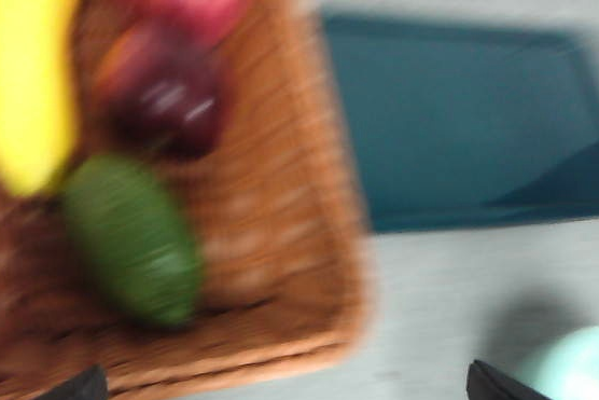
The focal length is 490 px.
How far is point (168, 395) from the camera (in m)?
0.199
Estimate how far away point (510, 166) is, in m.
0.364
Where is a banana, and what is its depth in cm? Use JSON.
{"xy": [24, 97], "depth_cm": 23.4}
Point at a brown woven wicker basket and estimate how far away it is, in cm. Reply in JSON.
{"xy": [273, 205], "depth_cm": 27.7}
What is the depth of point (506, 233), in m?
0.348
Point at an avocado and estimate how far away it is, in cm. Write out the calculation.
Pixel: (134, 239)
Opposite edges: (90, 158), (178, 323)
Apparent span = √((178 - 90)² + (323 - 158)²) = 187 px
True span ≈ 8.8 cm
Distance from the camera = focal length · true span / apparent span = 490 · 8.8 / 187 = 23.1 cm
